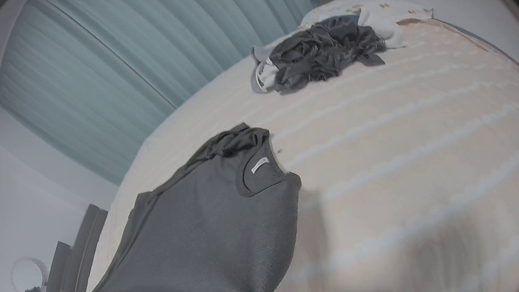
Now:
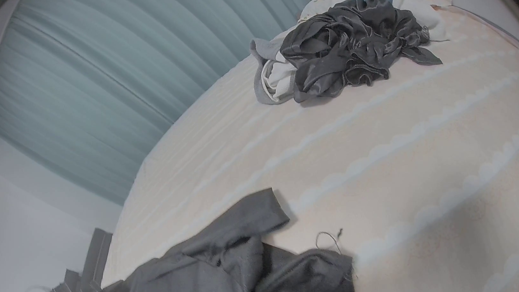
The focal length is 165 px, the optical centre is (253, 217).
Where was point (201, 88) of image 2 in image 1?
[204, 77]
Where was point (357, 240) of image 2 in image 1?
[296, 155]
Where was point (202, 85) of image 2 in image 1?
[205, 75]
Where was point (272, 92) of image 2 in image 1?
[262, 84]
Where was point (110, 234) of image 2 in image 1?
[104, 211]
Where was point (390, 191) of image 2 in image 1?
[317, 132]
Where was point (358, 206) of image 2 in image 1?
[299, 140]
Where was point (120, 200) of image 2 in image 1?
[117, 180]
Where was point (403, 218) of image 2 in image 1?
[321, 142]
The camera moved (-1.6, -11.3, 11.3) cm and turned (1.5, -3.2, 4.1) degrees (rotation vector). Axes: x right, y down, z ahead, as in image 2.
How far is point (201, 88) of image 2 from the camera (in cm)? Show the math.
In image 1: (204, 77)
Lens distortion: too large to triangulate
Depth: about 111.1 cm
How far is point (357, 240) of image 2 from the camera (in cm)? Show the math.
In image 1: (296, 155)
Lens distortion: too large to triangulate
Depth: about 12.4 cm
